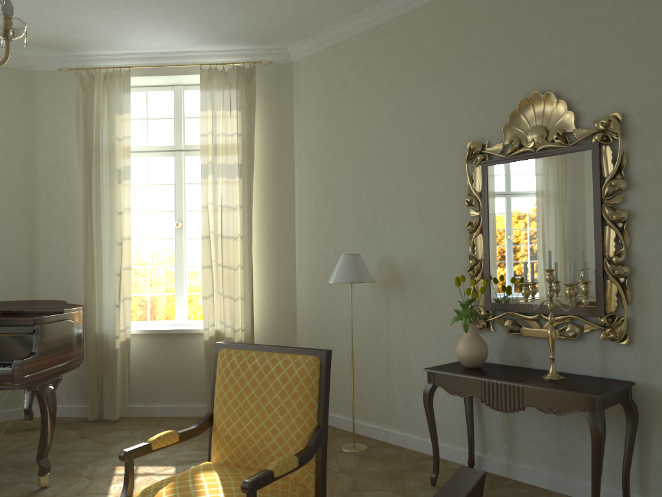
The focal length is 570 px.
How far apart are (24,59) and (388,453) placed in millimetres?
5117

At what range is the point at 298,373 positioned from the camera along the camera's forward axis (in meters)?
2.54

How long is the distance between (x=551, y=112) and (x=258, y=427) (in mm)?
2667

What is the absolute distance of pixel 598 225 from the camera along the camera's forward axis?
343 centimetres

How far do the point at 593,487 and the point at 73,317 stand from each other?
354 cm

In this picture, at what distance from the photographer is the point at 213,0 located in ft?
15.1

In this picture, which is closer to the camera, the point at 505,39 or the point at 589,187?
the point at 589,187

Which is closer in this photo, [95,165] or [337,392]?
[337,392]

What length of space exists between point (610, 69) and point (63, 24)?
4.39 m

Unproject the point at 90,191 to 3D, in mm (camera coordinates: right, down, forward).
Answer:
(-2348, -553, 5605)

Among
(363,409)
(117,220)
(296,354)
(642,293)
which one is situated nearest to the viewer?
(296,354)

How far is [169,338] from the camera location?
570 centimetres

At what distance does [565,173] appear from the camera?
358cm

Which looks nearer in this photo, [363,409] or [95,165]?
[363,409]

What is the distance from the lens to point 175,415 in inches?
223

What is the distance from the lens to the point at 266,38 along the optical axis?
17.7 feet

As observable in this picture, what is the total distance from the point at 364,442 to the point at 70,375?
307cm

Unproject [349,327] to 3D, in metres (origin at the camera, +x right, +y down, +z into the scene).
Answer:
(0.16, 0.70, 5.09)

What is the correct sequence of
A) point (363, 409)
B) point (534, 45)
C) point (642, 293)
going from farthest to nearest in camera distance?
point (363, 409) > point (534, 45) > point (642, 293)

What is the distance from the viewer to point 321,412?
2.49 meters

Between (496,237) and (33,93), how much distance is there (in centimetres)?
482

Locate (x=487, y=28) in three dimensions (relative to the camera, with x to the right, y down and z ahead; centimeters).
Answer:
(111, -156, 407)

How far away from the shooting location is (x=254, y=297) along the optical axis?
5.67 m
